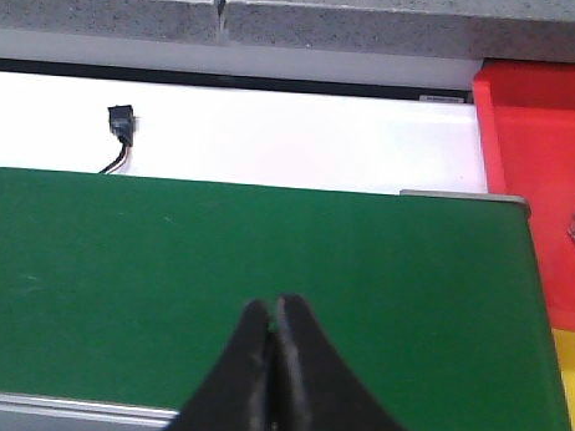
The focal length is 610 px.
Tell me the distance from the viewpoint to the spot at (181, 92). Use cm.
The spot at (181, 92) sits about 55.6 cm away.
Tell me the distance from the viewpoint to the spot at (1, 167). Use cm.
The spot at (1, 167) sits about 39.9 cm away.
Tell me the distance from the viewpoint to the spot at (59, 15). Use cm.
The spot at (59, 15) sits about 50.6 cm away.
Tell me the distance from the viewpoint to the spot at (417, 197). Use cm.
The spot at (417, 197) sits about 38.4 cm away.
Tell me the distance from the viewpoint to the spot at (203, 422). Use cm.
The spot at (203, 422) sits about 7.5 cm away.
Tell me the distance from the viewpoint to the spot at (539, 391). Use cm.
The spot at (539, 391) sits about 30.9 cm away.
